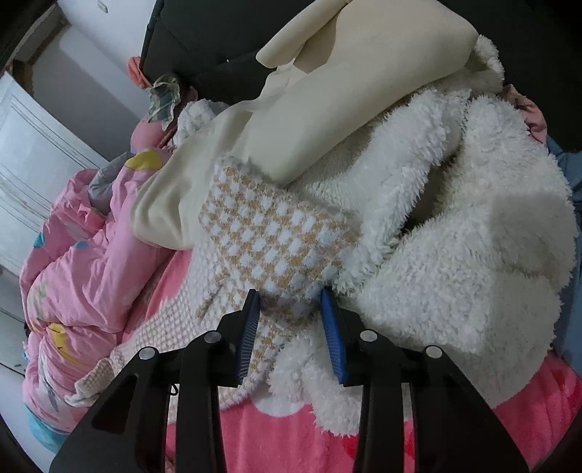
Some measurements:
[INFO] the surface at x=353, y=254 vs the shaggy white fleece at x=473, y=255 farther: the surface at x=353, y=254
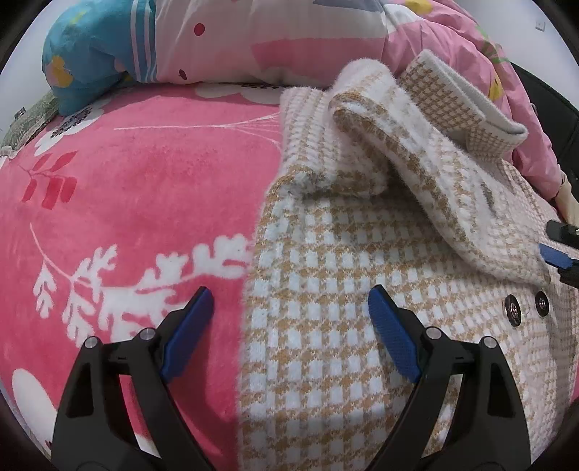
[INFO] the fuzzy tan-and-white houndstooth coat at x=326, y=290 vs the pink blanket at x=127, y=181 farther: the pink blanket
